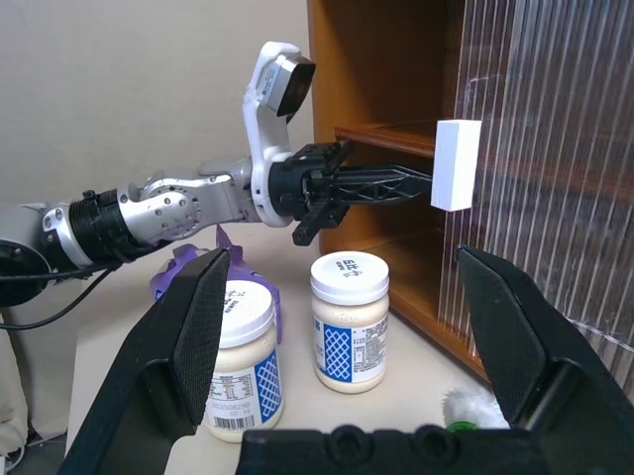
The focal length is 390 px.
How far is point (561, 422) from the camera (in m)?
0.069
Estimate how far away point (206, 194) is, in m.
0.310
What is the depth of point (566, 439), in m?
0.068
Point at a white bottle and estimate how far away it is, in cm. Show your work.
Location: (349, 281)
Opposite edges: (350, 251), (350, 392)
Size in pixels = 392 - 251 = 141 px
Actual size ≈ 10.5 cm
Depth = focal length * actual size / size in pixels = 390 * 10.5 / 141 = 29.0 cm
